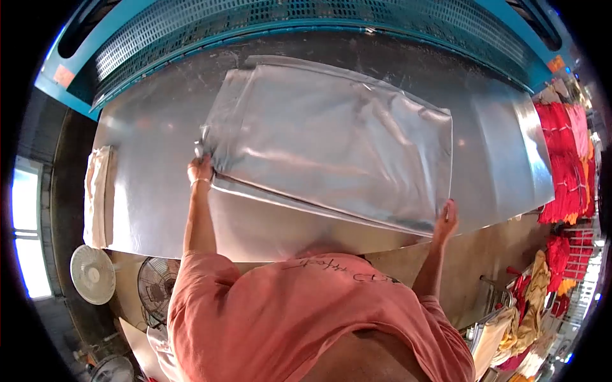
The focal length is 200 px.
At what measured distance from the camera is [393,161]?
0.520 meters

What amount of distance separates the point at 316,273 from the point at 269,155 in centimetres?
35.6

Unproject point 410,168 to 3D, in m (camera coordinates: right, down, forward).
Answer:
(0.281, -0.077, 0.524)

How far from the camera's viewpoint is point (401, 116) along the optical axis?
52.8cm

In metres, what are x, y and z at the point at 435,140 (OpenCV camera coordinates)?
(0.393, -0.178, 0.532)

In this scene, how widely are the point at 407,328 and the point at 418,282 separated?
273 millimetres

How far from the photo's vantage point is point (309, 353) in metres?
0.139

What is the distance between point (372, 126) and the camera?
1.727 ft

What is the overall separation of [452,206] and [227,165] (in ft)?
2.093

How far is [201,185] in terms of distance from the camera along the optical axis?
1.382 feet

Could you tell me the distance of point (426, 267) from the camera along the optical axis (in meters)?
0.407

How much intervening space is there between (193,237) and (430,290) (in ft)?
1.760

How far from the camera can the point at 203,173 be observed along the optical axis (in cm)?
45.1

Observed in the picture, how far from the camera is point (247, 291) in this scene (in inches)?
7.65

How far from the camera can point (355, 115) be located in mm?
527

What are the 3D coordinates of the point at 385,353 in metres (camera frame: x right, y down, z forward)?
(0.075, 0.169, 0.147)
